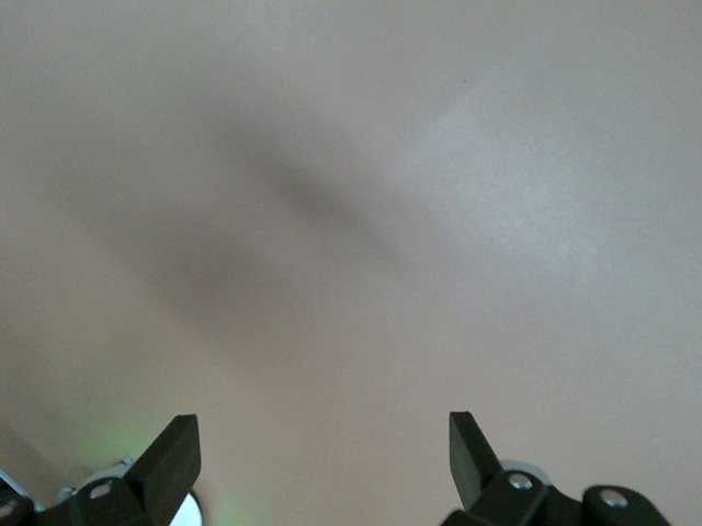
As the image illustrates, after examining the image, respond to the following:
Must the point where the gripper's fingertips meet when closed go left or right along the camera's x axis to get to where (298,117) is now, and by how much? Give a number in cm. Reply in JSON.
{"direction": "left", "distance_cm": 5.0}

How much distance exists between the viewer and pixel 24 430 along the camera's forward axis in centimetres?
63.0

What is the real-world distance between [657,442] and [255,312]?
49.4 cm

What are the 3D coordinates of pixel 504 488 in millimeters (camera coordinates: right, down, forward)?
(37, 54, 102)

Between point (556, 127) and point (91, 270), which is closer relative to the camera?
point (556, 127)

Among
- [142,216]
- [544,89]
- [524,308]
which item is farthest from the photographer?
[142,216]

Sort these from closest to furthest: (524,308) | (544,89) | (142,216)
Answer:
(544,89)
(524,308)
(142,216)

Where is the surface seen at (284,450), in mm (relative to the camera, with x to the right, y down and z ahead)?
(-92, 249, 564)

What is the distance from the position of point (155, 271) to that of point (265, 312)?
0.155 metres

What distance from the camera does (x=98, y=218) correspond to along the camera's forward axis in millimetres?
540

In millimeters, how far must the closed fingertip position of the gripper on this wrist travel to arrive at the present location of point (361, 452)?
423

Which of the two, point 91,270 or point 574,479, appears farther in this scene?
point 91,270

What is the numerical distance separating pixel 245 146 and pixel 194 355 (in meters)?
0.278

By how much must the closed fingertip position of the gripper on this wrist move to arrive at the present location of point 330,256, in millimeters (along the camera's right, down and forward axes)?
(-16, -69, 335)

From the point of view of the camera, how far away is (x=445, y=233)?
0.472 metres

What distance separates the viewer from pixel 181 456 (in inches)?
5.28

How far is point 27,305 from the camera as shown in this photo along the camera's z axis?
1.916ft

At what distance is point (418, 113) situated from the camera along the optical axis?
0.451 meters

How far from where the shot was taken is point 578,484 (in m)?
0.506

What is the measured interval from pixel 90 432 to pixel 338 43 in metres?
0.625

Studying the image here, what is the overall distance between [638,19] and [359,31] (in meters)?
0.269

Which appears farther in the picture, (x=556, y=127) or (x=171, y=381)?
(x=171, y=381)

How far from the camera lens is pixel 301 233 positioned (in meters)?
0.499

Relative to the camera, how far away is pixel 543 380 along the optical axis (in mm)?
488

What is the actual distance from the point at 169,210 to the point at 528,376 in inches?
18.63

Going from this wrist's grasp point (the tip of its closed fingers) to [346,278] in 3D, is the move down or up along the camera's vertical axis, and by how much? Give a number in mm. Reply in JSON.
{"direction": "up", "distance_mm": 43}

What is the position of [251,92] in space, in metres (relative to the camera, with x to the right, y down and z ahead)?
(-0.115, -0.194, 0.476)
